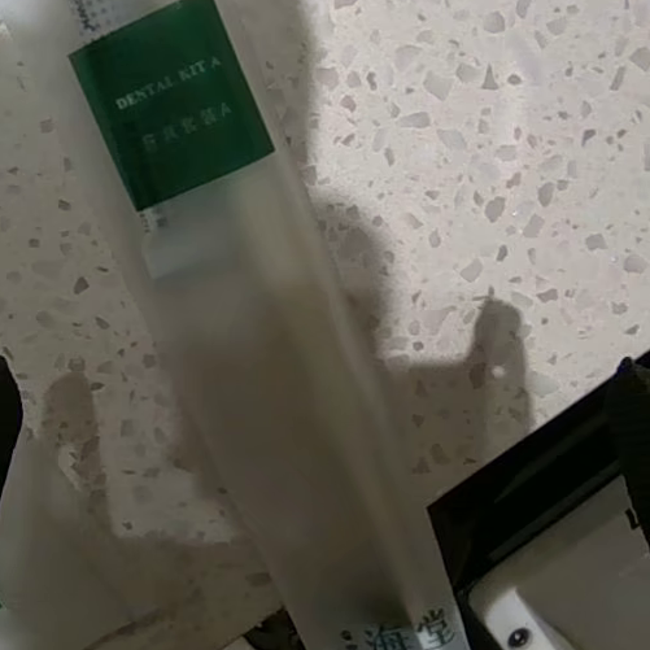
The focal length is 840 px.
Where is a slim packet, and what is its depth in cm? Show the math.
Location: (247, 348)
Opposite edges: (163, 361), (337, 280)
Size in the image = √((337 - 163)² + (361 - 280)²) = 192 px
Actual size ≈ 3.7 cm
Depth = focal length × actual size / size in the image = 840 × 3.7 / 192 = 16.2 cm
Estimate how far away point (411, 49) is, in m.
0.156
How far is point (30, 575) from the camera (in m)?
0.172
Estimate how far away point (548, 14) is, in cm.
15.7
